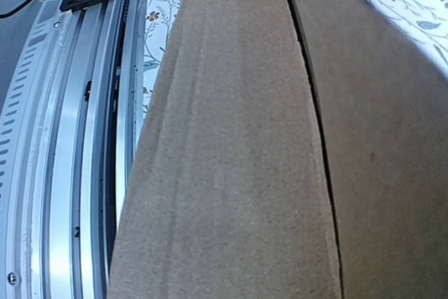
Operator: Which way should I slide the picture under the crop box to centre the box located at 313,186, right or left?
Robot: left
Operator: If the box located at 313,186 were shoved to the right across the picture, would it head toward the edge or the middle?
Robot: the edge
